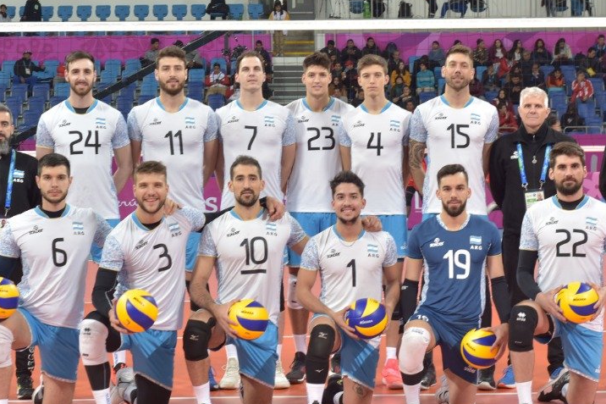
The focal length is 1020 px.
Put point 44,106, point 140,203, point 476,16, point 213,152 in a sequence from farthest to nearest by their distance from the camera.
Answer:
1. point 476,16
2. point 44,106
3. point 213,152
4. point 140,203

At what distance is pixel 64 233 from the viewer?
632 cm

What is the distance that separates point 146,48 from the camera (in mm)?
20878

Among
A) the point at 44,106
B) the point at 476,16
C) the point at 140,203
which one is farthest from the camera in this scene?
the point at 476,16

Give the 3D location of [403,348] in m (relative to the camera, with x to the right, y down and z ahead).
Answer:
(0.59, 0.86, 5.99)

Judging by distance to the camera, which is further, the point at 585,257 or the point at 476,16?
the point at 476,16

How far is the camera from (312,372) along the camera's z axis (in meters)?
6.04

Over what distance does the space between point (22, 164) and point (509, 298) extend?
350cm

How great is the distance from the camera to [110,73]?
20484 millimetres

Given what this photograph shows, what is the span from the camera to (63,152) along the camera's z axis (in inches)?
279

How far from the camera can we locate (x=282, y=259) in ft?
21.6

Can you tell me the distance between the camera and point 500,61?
21.2 meters

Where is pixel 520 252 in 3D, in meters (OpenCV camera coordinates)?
(1.36, 0.32, 6.38)

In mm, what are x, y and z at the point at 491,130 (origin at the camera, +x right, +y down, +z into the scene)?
(1341, -506, 7259)

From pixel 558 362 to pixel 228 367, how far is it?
7.78 ft

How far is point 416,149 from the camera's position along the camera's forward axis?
730 cm

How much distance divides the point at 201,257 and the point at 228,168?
3.56 ft

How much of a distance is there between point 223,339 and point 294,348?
222cm

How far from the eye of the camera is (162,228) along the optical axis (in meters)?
6.33

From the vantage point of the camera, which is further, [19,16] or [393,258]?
[19,16]

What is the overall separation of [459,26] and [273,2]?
61.3 ft

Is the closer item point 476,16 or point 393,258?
point 393,258

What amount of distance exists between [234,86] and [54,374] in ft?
38.1
